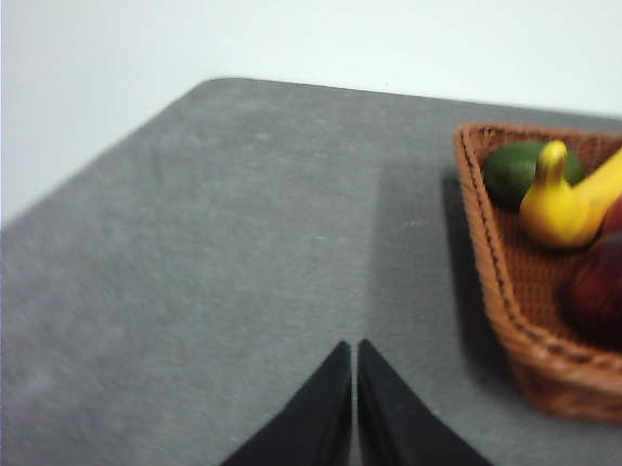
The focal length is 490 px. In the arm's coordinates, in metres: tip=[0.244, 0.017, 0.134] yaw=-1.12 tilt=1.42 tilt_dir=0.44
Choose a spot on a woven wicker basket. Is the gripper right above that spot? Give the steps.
Woven wicker basket: pixel (492, 269)
Spot straight below the gripper: below the image
Offset right in the image ≈ 0.074 m
Offset up in the image ≈ 0.121 m
Image right, in the arm's axes = (cos(yaw), sin(yaw)) = (cos(-1.12), sin(-1.12)) = (0.436, -0.900)
Image up, in the arm's axes = (-sin(yaw), cos(yaw)) = (0.900, 0.436)
Move = offset right × image right + offset up × image up = 0.074 × (0.436, -0.900) + 0.121 × (0.900, 0.436) = (0.141, -0.014) m
New position = tip + move = (0.244, 0.017) + (0.141, -0.014) = (0.385, 0.003) m
Length of the move = √(0.141² + (-0.014)²) = 0.142 m
Lined up (within 0.02 m)? 0.142 ≥ 0.02, so no
